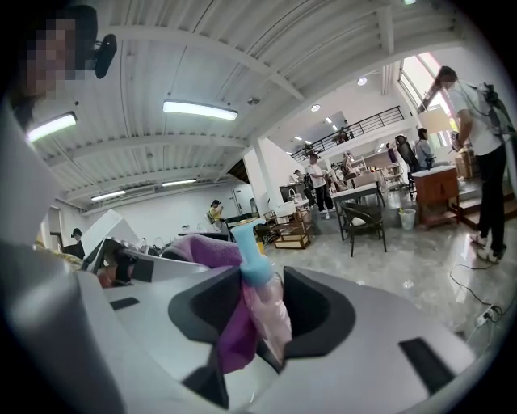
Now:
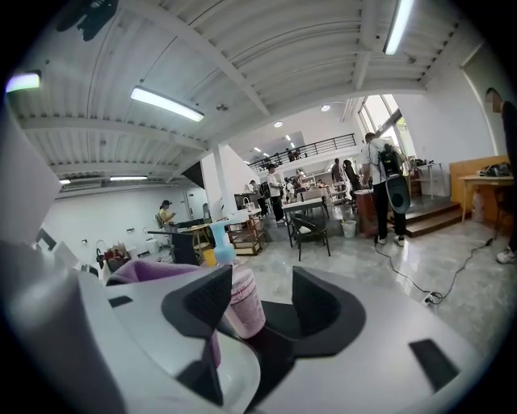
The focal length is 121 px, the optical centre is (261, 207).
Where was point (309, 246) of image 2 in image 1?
[363, 239]
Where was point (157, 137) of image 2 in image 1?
[199, 142]
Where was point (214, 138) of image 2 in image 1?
[253, 133]
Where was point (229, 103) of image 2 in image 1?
[260, 95]
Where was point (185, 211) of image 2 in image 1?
[234, 207]
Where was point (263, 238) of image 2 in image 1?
[312, 230]
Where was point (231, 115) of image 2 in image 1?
[265, 106]
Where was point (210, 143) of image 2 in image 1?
[250, 139]
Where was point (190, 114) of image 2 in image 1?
[224, 114]
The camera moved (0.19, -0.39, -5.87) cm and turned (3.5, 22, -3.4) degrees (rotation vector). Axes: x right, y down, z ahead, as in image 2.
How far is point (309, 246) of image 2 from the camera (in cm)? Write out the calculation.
In image 1: (363, 239)
Lens distortion: too large to triangulate
Depth ≈ 202.1 cm
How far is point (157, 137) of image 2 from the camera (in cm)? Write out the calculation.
In image 1: (199, 142)
Lens distortion: too large to triangulate
Depth ≈ 190.6 cm
